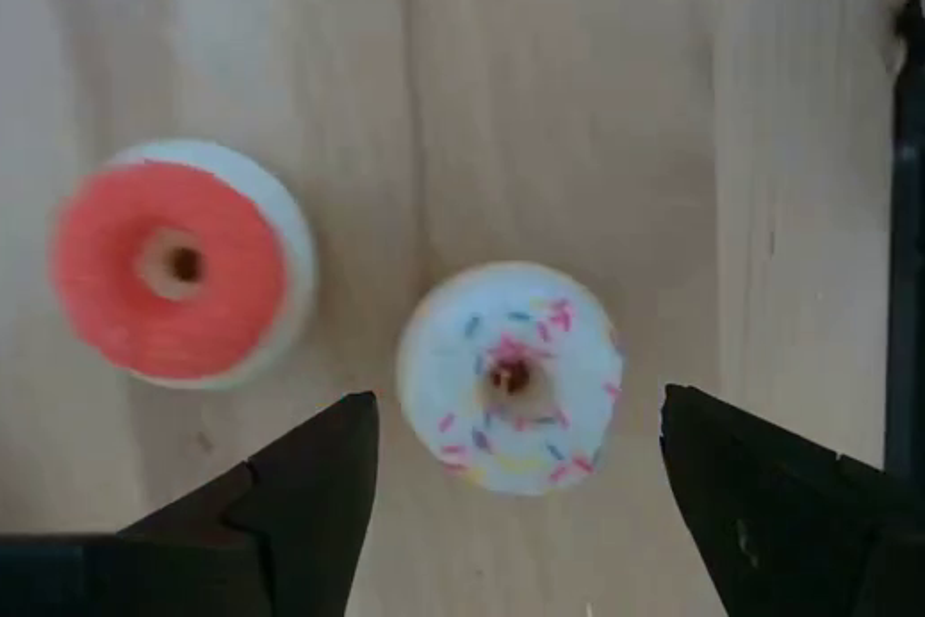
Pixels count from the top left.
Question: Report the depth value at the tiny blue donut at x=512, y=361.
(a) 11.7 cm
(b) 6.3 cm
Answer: (a) 11.7 cm

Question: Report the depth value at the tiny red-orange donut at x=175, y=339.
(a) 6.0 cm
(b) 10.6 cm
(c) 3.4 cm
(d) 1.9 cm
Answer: (b) 10.6 cm

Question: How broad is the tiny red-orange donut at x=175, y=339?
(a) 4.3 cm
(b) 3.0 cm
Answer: (a) 4.3 cm

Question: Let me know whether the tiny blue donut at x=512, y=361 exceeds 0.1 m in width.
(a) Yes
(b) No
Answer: (b) No

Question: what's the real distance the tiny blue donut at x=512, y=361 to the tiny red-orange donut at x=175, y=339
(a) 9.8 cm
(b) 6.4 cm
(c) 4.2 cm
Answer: (b) 6.4 cm

